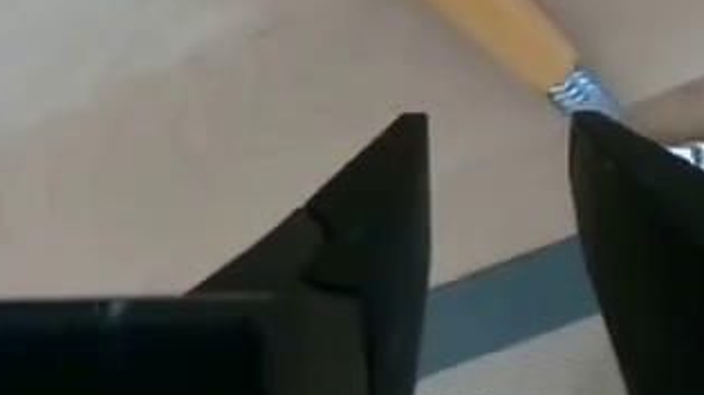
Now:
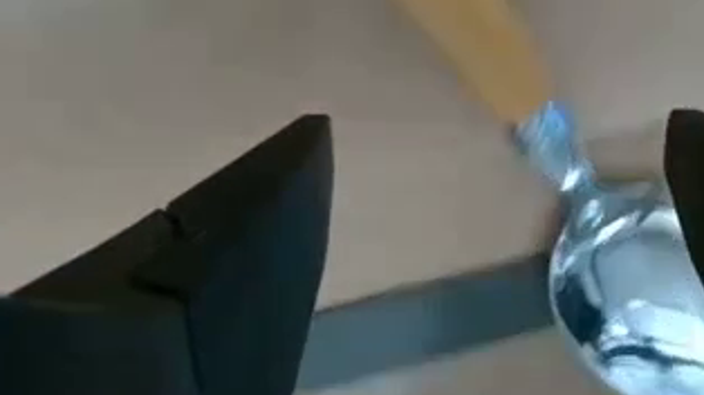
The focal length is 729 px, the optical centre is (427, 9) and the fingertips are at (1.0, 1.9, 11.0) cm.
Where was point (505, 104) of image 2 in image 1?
[542, 80]
